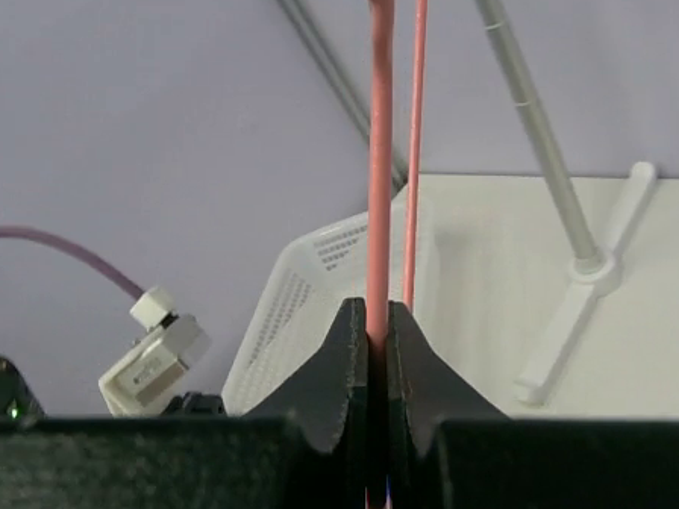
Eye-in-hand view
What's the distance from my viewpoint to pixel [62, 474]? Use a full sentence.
In camera coordinates, pixel [62, 474] has a depth of 3.4 centimeters.

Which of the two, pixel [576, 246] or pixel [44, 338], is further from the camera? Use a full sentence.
Between pixel [576, 246] and pixel [44, 338], the object deeper in the scene is pixel [44, 338].

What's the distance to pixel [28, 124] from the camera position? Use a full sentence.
The distance between the lens and pixel [28, 124] is 75.9 centimeters.

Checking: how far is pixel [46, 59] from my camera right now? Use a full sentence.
Pixel [46, 59] has a depth from the camera of 76.0 centimeters.

